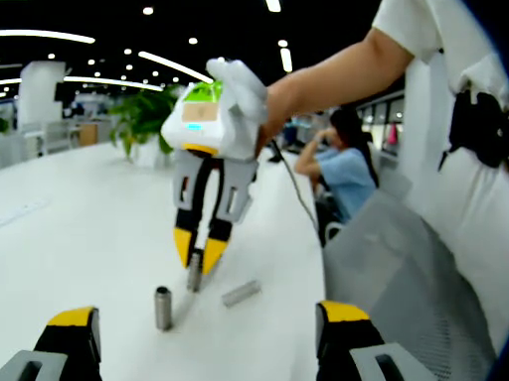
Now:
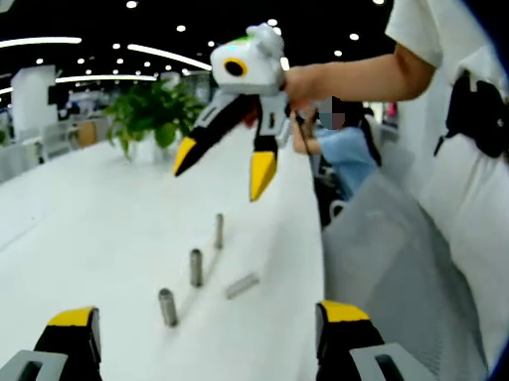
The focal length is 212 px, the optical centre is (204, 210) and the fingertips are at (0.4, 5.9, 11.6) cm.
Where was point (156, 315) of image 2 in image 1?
[152, 313]
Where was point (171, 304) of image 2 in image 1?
[168, 304]
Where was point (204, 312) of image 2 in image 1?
[201, 317]
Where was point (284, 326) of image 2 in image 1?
[285, 338]
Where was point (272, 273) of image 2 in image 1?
[272, 284]
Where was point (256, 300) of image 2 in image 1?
[255, 310]
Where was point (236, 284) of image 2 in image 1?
[234, 292]
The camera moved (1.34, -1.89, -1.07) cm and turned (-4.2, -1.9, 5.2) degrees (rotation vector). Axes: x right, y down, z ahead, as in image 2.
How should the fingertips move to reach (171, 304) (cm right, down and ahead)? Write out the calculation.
Same point in image 1: (168, 304)
Lens distortion: small
With the camera's turn undone = (168, 304) rotated by (4.2, 1.9, -5.2) degrees = (184, 288)
Disparity in y = 288 - 304 = -16 px
Pixels from centre = 288 - 210 = 78 px
Depth = (focal length · move down - pixels from centre · move ahead) / disparity = (212 · (-1.89) - 78 · (-1.07)) / (-16) = (-400.68 - (-83.46)) / (-16) = -317.22 / (-16) = 19.8 cm
Right of the camera ≈ -3.3 cm
Down from the camera ≈ 9.6 cm
Offset = (right, down, depth) - fingertips = (-3.3, 9.6, 19.8) - (0.4, 5.9, 11.6) = (-3.7, 3.7, 8.2) cm
Between the fingers? no
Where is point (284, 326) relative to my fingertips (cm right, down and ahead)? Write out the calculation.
Same point in image 1: (285, 338)
Lens distortion: too large to triangulate
Estimated depth ≈ 20.6 cm
Right of the camera ≈ 9.4 cm
Down from the camera ≈ 13.6 cm
Offset = (right, down, depth) - fingertips = (9.4, 13.6, 20.6) - (0.4, 5.9, 11.6) = (9.0, 7.7, 9.0) cm
Between the fingers? no
